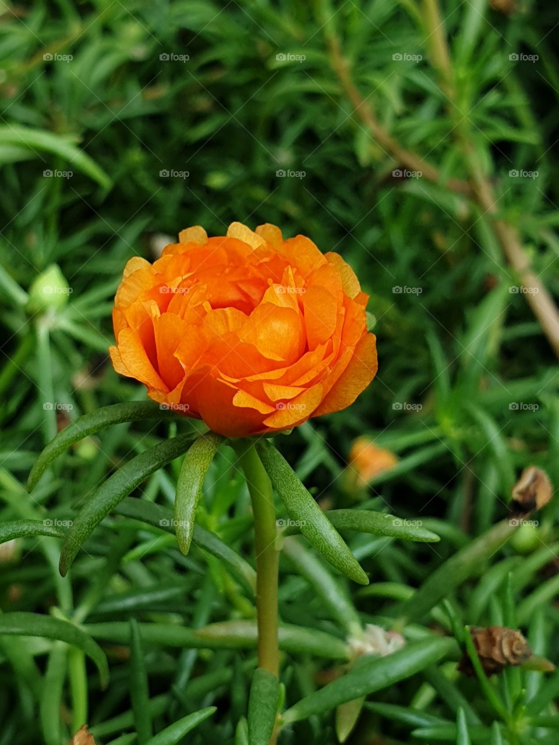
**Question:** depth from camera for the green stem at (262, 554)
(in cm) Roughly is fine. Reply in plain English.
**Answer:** In camera coordinates, the green stem at (262, 554) has a depth of 15 cm.

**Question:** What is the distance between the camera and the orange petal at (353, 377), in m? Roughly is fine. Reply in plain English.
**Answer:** The range from the camera to the orange petal at (353, 377) is 0.14 m.

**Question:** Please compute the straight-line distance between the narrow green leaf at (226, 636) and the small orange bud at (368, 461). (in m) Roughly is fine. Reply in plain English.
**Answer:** The vector from the narrow green leaf at (226, 636) to the small orange bud at (368, 461) has a length of 0.07 m.

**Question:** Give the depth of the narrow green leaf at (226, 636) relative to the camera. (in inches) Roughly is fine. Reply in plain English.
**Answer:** Seen from the camera, the narrow green leaf at (226, 636) lies at a depth of 6 in.

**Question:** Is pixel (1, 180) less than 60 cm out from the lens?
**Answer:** yes

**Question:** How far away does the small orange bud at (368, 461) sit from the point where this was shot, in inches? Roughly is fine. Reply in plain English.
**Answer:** The small orange bud at (368, 461) sits 9 in from the camera.

